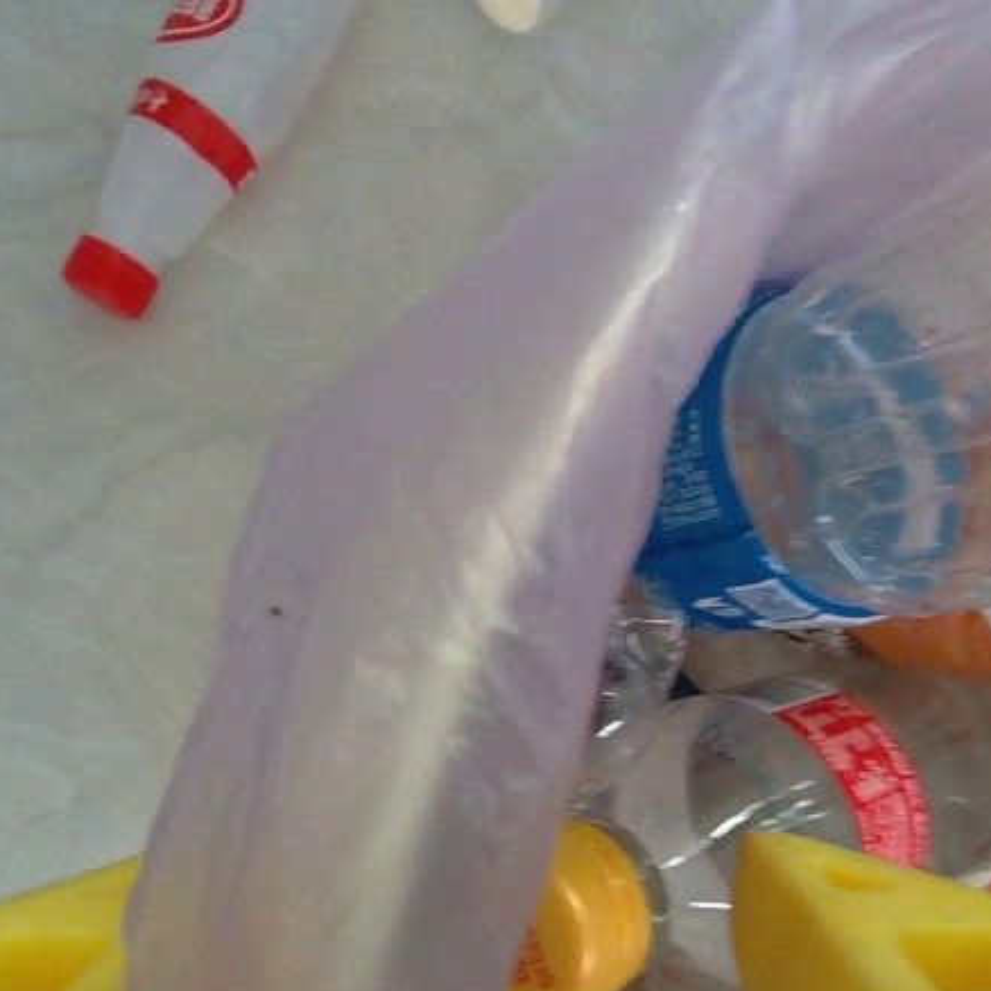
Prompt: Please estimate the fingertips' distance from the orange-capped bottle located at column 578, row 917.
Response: Distance is 5.8 centimeters.

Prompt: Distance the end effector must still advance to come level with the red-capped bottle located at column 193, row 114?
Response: The red-capped bottle located at column 193, row 114: 27.1 centimeters.

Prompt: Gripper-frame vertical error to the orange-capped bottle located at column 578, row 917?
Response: It's 4.4 centimeters down in the gripper's frame.

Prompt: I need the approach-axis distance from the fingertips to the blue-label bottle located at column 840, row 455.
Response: About 6.4 centimeters along the axis.

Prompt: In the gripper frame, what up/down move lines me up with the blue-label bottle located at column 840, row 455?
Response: It's 2.4 centimeters up in the gripper's frame.

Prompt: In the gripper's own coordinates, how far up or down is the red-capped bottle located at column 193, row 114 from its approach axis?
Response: It's 7.3 centimeters up.

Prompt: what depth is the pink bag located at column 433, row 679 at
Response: 6.3 centimeters.

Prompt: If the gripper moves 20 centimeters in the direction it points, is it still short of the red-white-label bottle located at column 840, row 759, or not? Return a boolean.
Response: False

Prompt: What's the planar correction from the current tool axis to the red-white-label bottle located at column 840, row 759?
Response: It's 7.1 centimeters right and 4.6 centimeters down.

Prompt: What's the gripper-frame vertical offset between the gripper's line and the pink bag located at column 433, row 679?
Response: That's 3.6 centimeters up, gripper frame.

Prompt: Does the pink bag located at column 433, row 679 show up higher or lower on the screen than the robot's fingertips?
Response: In the picture, the pink bag located at column 433, row 679 appears higher than the robot's fingertips.

